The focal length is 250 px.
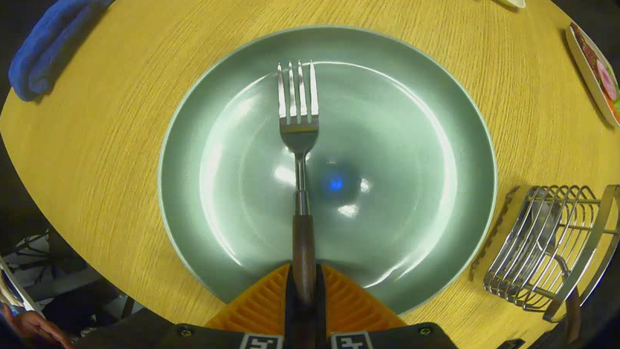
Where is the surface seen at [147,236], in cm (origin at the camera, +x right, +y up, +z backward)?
(-12.7, -5.6, -16.1)

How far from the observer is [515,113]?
0.528 ft

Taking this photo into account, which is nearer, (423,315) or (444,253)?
(444,253)

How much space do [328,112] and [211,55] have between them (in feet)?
0.356

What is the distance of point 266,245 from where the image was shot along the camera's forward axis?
150mm

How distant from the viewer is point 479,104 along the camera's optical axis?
0.162m

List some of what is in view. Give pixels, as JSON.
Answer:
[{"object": "dish", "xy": [597, 76]}, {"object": "rolled blue cloth", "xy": [56, 40]}]

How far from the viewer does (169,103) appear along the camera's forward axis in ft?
0.535

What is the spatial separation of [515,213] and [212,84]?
0.236m

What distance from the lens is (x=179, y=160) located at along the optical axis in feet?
0.463

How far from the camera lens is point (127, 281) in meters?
0.161

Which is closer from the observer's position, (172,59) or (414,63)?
(414,63)

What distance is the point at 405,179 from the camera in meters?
0.152

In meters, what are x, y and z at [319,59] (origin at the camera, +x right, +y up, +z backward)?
(0.006, 0.087, -0.149)

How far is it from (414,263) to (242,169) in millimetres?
131

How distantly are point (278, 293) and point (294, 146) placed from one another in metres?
0.093

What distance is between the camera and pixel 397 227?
0.495ft
